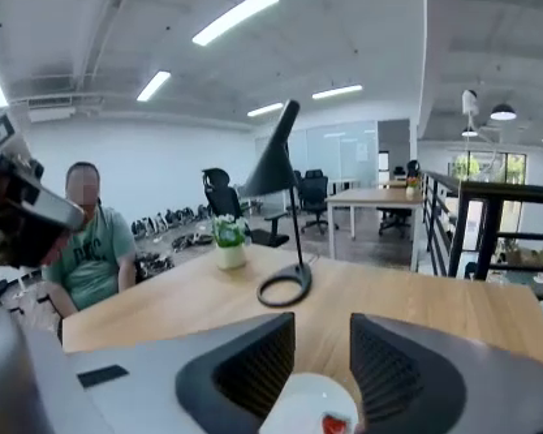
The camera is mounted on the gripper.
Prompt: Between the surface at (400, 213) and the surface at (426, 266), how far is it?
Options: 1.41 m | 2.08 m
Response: 1.41 m

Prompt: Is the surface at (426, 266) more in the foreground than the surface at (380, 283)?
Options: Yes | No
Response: No

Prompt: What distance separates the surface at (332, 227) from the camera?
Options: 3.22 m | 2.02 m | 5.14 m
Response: 2.02 m

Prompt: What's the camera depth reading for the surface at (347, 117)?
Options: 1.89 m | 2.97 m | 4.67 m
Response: 4.67 m

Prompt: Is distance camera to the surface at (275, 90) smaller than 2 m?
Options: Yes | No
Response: No

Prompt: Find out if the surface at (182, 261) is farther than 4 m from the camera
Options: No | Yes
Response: No

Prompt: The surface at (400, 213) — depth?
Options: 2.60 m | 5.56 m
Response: 2.60 m

